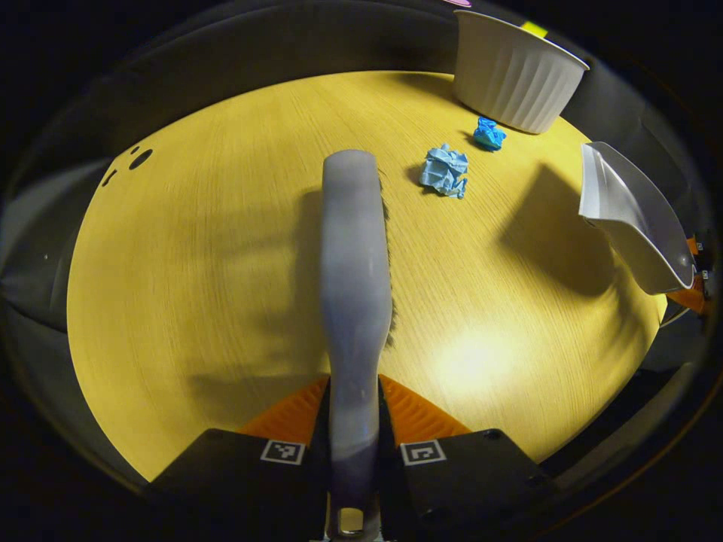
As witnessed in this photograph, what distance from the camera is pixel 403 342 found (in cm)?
15.5

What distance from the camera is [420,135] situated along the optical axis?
22.9 centimetres

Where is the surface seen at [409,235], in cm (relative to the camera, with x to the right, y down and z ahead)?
(3.7, -3.1, 18.3)

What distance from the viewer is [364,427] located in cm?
7.8

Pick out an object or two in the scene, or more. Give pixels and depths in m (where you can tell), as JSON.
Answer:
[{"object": "white bin", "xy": [513, 71]}, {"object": "bright blue paper ball", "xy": [489, 134]}, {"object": "pale blue paper ball", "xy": [443, 172]}, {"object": "table", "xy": [190, 286], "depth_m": 0.165}, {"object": "broom", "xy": [355, 248]}]

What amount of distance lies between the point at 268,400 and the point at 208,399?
5.5 centimetres

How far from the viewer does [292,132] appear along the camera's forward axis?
23.2 cm

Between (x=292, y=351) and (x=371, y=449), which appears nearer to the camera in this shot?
(x=371, y=449)

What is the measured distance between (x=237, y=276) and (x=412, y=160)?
200 millimetres

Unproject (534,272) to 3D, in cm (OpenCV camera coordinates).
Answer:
(15.3, 0.1, 17.4)

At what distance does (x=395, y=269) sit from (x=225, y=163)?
22.9 centimetres

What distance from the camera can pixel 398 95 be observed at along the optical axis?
10.59 inches

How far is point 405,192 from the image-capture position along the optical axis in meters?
0.198

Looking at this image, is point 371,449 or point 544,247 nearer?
point 371,449

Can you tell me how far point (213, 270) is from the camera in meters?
0.170

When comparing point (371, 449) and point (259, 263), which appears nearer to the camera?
point (371, 449)

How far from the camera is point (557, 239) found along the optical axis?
188 mm

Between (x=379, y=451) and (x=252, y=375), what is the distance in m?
0.114
